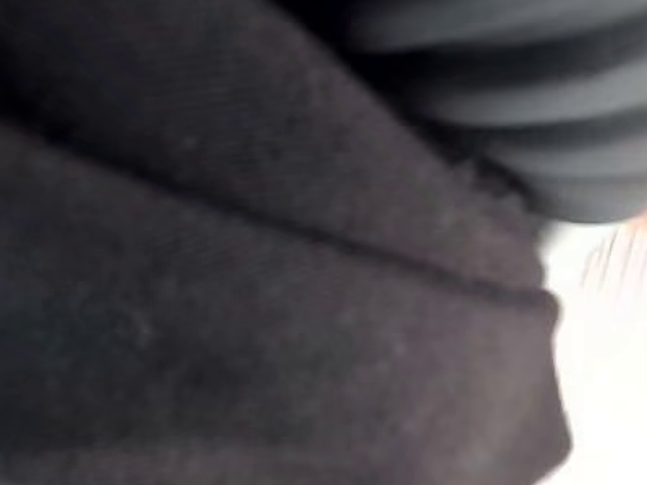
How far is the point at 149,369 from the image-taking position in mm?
58

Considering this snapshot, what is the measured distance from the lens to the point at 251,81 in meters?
0.054

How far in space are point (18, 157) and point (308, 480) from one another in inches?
2.08

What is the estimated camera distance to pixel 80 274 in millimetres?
53

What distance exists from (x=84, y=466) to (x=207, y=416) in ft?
0.049

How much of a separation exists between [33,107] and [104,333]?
0.027 metres

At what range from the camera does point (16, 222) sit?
0.050 meters

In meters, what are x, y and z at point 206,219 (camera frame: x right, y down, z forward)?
(-0.013, -0.003, 0.055)

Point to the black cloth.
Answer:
[135,299]

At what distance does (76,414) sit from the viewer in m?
0.055

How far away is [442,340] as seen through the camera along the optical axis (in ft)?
0.216

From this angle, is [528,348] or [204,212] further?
[528,348]

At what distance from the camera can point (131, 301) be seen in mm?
56

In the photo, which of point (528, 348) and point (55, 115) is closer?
point (55, 115)

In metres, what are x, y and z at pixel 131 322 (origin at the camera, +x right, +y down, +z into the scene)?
(-0.023, 0.010, 0.056)

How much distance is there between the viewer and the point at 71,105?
0.167ft

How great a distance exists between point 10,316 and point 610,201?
7.9 centimetres
